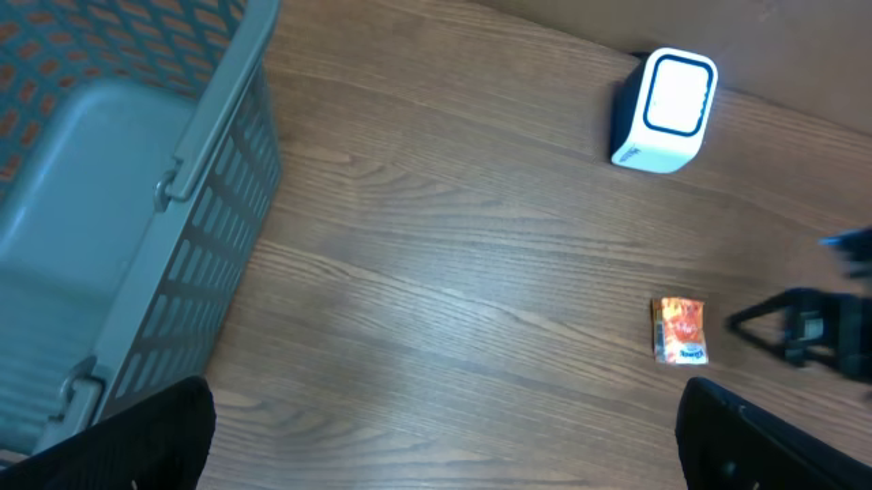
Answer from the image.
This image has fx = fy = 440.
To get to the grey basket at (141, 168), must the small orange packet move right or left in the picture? left
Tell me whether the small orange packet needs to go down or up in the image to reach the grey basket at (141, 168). up
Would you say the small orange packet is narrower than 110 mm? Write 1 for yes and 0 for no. 1
